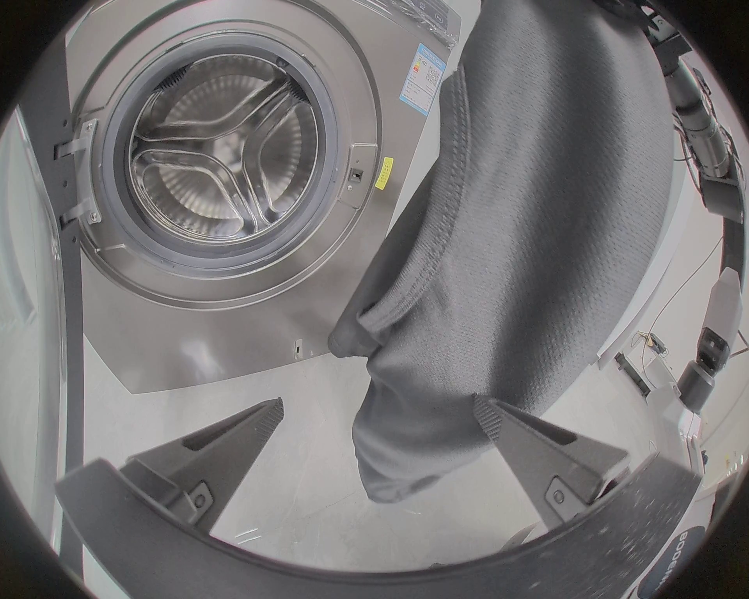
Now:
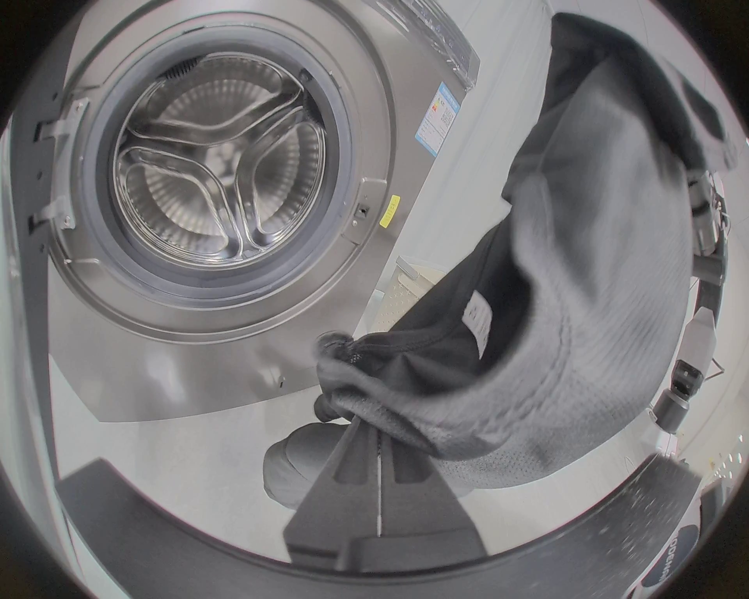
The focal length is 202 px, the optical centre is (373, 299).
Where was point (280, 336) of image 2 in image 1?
[292, 300]
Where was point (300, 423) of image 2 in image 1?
[316, 388]
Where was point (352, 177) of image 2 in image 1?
[340, 144]
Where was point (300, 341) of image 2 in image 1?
[311, 305]
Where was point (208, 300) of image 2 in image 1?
[223, 268]
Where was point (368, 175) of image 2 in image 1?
[357, 141]
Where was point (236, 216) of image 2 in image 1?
[248, 199]
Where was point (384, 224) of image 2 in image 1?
[380, 186]
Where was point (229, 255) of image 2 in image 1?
[246, 235]
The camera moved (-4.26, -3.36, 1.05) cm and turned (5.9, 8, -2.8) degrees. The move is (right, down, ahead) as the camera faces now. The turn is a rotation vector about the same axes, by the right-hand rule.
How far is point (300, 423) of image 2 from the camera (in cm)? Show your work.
In image 1: (316, 388)
Lens distortion: too large to triangulate
Estimated depth ≈ 41.8 cm
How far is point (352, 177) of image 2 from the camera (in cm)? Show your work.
In image 1: (340, 144)
Lens distortion: too large to triangulate
Estimated depth ≈ 25.1 cm
